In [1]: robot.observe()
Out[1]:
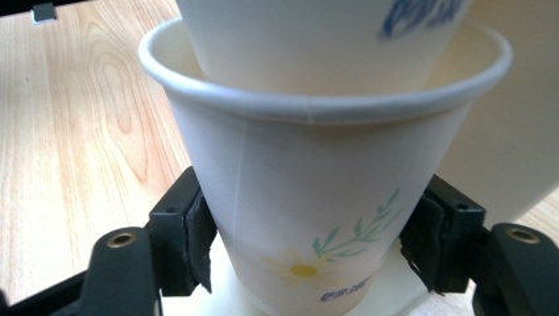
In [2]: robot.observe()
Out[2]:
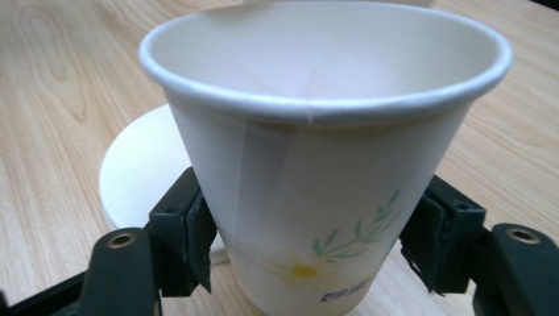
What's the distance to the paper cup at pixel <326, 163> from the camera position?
Approximately 0.043 metres.
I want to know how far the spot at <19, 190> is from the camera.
It's 0.145 metres away.
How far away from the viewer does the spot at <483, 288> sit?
Roughly 0.064 metres.
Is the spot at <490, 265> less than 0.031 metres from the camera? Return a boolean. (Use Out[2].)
False
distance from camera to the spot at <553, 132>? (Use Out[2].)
Depth: 0.199 metres.
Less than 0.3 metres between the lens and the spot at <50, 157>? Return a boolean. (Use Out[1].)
True
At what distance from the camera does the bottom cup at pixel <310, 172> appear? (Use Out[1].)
Roughly 0.045 metres from the viewpoint.
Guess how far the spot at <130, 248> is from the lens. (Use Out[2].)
I'd say 0.060 metres.
